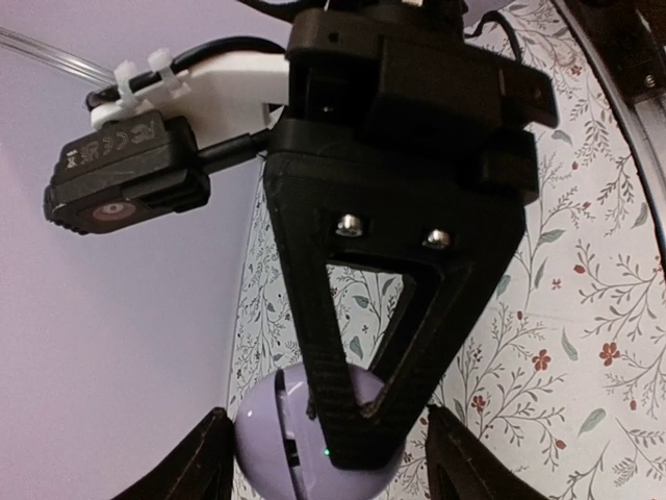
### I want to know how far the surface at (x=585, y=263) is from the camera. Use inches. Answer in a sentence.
Seen from the camera, the surface at (x=585, y=263) lies at a depth of 10.1 in.

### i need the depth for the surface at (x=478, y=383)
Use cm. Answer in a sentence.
From the viewpoint of this photo, the surface at (x=478, y=383) is 30.3 cm away.

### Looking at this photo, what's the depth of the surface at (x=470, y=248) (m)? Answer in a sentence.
The camera sees the surface at (x=470, y=248) at a depth of 0.080 m.

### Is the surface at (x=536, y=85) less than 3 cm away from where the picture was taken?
No.

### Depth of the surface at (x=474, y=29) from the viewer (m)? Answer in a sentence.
The camera is separated from the surface at (x=474, y=29) by 0.435 m.

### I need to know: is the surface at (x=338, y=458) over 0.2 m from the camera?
No.

